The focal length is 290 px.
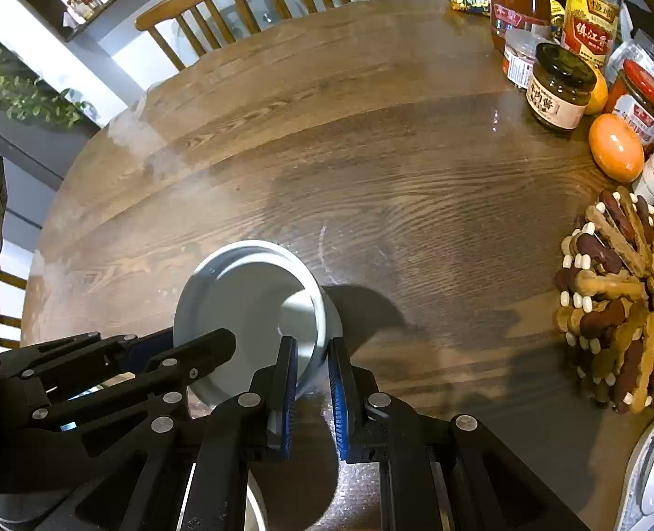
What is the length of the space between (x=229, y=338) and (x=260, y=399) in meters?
0.070

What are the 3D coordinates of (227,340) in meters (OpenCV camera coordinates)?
(-0.051, 0.038, 0.136)

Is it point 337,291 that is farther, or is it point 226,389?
point 337,291

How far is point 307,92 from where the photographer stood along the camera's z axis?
26.2 cm

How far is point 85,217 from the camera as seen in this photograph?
32.9 centimetres

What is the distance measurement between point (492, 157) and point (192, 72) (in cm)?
48.1

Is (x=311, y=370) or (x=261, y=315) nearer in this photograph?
(x=311, y=370)

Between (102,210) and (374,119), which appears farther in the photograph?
(102,210)

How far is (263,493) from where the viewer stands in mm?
148

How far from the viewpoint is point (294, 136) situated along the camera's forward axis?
0.242 m

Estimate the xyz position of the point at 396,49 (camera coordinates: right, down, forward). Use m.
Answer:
(0.085, -0.252, 0.256)

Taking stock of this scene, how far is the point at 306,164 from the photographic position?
22.7 cm

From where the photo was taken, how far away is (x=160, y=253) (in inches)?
9.55

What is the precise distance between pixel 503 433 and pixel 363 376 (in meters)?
0.119

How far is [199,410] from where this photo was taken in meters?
0.178

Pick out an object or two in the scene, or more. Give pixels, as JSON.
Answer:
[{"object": "orange", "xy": [615, 148]}, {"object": "beaded wooden trivet", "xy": [619, 298]}]

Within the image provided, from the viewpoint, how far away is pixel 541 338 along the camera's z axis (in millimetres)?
139
